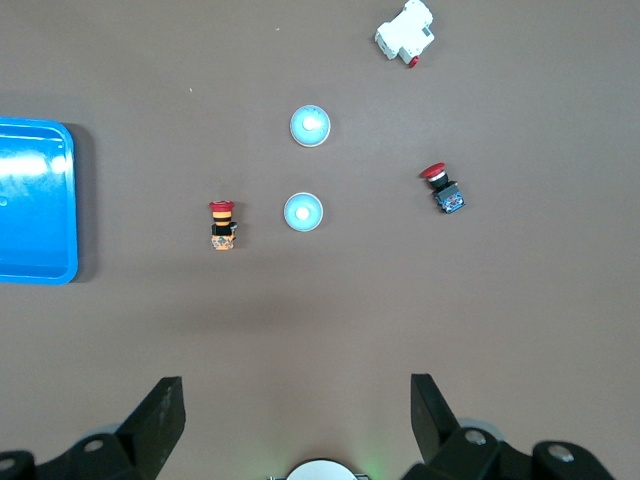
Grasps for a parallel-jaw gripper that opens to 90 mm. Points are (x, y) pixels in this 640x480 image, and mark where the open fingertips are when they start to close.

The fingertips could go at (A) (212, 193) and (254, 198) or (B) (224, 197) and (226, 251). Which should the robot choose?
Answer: B

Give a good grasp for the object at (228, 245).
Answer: [[209, 225], [243, 223]]

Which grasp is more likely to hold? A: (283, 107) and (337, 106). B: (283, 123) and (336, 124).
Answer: B

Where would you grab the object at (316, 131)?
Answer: [[284, 132], [335, 120]]

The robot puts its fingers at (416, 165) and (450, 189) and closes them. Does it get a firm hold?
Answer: No

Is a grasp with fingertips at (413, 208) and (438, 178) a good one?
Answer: No

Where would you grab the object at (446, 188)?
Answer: [[426, 196], [457, 179]]

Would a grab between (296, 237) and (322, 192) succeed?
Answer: Yes

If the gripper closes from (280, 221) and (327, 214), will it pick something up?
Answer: Yes

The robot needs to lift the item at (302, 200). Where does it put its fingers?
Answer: [[282, 197], [324, 225]]

